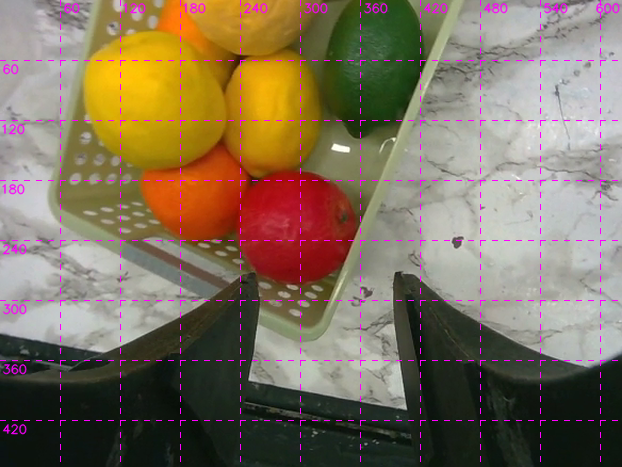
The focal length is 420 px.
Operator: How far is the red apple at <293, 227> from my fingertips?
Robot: About 107 mm.
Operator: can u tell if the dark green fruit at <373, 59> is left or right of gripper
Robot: For the dark green fruit at <373, 59>, it's right.
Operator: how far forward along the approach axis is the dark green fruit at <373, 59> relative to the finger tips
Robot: Around 148 mm forward.
